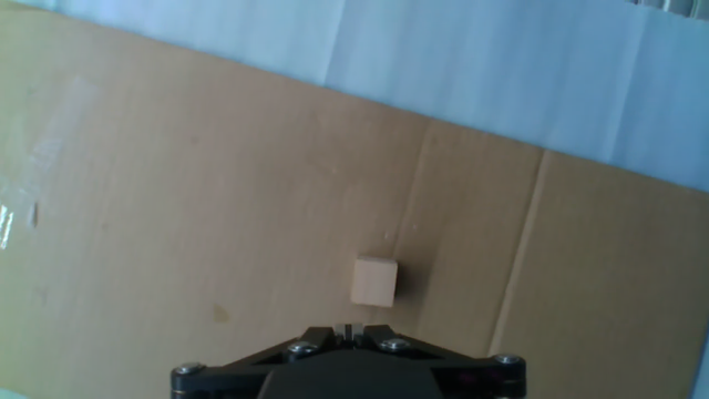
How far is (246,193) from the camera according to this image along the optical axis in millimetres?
376

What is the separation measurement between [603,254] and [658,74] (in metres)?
0.139

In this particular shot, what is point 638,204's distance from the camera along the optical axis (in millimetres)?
367

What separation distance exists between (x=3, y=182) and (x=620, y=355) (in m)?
0.480

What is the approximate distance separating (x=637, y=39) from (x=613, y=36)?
1.8 centimetres

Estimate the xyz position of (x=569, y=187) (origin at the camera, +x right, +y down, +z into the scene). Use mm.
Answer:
(156, -5, 369)

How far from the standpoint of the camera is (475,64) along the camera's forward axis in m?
0.376

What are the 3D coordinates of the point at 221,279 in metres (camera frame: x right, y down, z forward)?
(-0.103, 0.064, 0.377)

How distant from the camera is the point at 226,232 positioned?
377mm

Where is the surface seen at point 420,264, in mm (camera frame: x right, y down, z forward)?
(46, 52, 371)

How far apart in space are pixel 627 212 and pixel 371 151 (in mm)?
192

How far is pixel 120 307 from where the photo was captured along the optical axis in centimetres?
38.0

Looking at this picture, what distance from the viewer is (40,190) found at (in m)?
0.383

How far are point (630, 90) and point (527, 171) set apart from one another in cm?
9.7

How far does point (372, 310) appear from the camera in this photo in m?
0.372

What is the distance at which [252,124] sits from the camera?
0.377 meters

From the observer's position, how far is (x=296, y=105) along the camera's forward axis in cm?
37.6

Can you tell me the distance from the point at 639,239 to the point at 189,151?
13.34 inches
